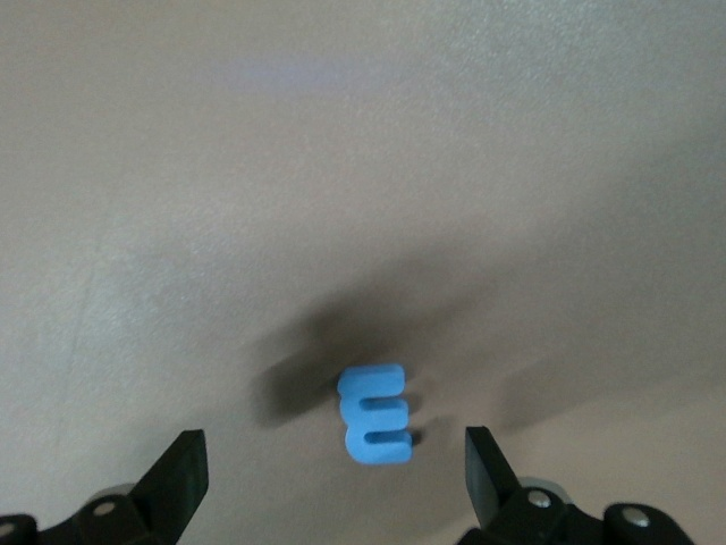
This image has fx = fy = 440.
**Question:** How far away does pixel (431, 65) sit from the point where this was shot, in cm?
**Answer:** About 13.7 cm from the camera.

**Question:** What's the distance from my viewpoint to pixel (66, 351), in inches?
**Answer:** The camera is 6.7 in from pixel (66, 351).

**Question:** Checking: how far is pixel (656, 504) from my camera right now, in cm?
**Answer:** That's 16.6 cm.

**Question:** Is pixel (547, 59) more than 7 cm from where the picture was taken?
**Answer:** yes

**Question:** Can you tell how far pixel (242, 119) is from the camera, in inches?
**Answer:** Estimated at 5.7 in.

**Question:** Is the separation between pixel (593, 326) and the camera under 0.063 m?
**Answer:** no

